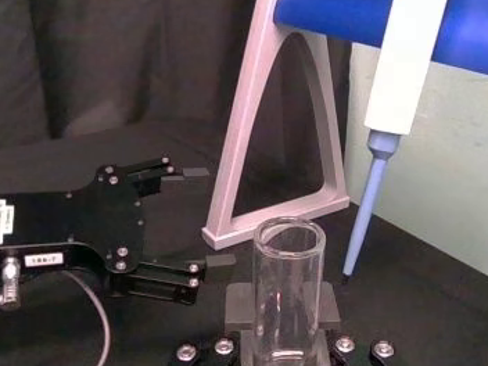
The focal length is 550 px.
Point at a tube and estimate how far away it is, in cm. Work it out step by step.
Pixel: (289, 243)
Edge pixels: (256, 313), (318, 316)
Apparent size = √((318 − 256)² + (316 − 313)²) = 62 px
Physical size ≈ 1.6 cm
Depth = focal length × physical size ÷ apparent size = 550 × 1.6 ÷ 62 = 14.2 cm
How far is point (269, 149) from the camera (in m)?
0.959
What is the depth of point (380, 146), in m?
0.332
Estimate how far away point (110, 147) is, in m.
0.735
